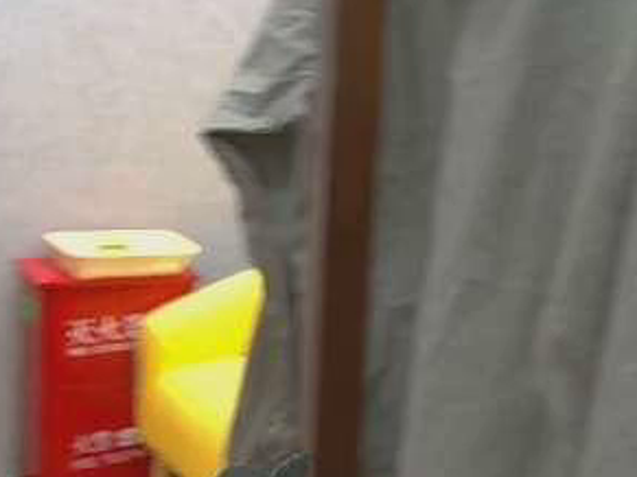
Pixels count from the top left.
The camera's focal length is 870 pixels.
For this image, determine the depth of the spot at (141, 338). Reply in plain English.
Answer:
I'd estimate 1.77 meters.
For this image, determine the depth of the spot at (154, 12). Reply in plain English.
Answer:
I'd estimate 2.16 meters.
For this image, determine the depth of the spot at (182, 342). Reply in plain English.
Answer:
I'd estimate 1.73 meters.
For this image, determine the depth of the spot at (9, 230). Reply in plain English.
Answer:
I'd estimate 2.08 meters.
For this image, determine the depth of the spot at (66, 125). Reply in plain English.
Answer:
I'd estimate 2.11 meters.
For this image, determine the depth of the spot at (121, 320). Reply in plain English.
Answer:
I'd estimate 1.95 meters.
